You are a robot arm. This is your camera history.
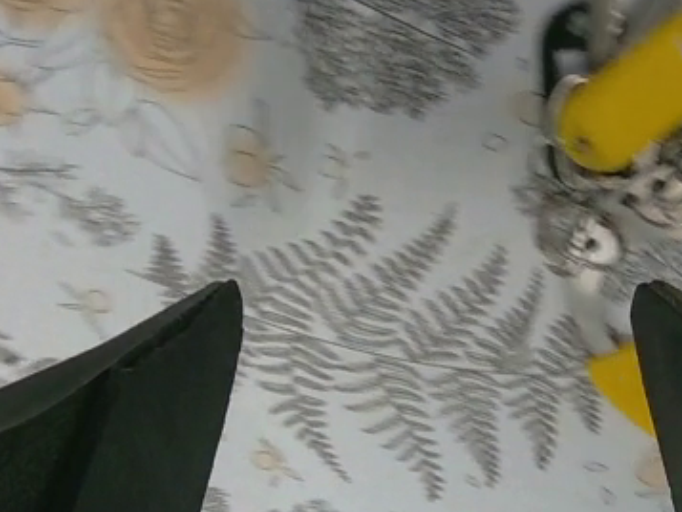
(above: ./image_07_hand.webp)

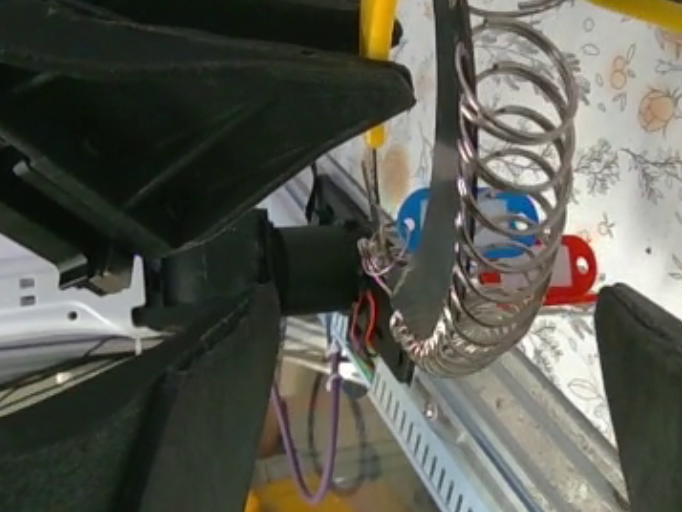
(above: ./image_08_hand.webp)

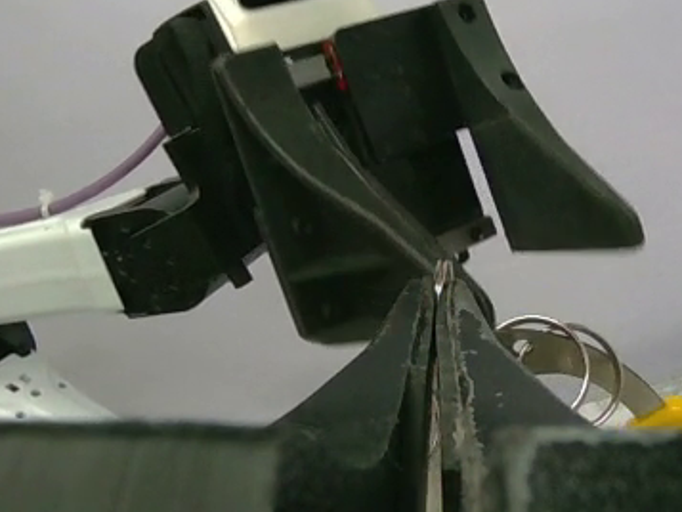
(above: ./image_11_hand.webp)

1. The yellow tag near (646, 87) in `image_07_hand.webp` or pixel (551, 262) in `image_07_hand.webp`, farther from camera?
Pixel (551, 262) in `image_07_hand.webp`
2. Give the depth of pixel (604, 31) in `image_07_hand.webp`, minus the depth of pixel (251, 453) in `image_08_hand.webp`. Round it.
4cm
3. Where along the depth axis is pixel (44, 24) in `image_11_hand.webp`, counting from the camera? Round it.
66cm
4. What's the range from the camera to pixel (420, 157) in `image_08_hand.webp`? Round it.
46cm
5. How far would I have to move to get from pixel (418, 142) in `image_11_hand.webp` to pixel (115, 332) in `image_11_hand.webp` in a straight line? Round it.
56cm
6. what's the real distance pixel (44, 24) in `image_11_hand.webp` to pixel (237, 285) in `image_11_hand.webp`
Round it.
40cm
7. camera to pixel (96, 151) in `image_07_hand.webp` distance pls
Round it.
22cm
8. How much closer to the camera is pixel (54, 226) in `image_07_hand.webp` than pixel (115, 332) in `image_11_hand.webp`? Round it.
53cm
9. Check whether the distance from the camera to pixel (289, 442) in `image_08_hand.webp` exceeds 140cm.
No
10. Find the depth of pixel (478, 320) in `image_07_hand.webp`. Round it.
22cm
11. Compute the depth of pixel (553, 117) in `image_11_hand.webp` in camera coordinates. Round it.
74cm
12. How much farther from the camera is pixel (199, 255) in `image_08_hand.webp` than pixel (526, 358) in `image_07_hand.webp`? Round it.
25cm
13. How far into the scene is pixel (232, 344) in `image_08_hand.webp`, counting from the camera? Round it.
12cm
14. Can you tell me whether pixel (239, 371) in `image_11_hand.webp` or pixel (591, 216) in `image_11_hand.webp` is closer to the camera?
Pixel (591, 216) in `image_11_hand.webp`
